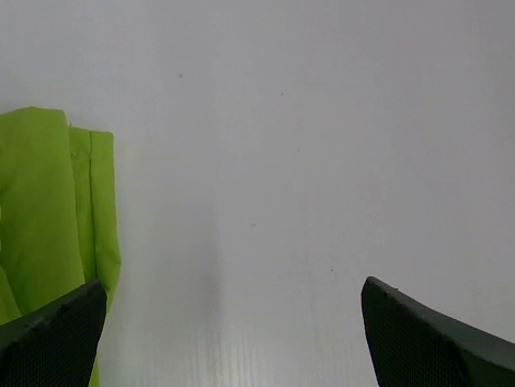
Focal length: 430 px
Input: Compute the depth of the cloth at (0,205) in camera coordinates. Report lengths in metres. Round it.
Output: Roughly 0.22 meters from the viewpoint.
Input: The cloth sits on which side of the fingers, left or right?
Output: Left, judging by the image.
